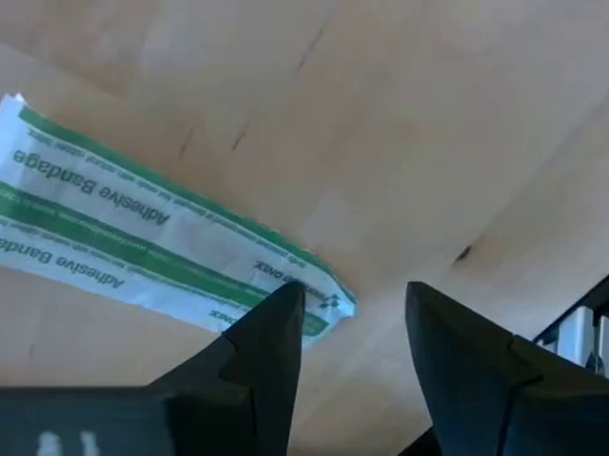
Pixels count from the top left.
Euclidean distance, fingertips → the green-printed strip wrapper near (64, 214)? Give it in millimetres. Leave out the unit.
73
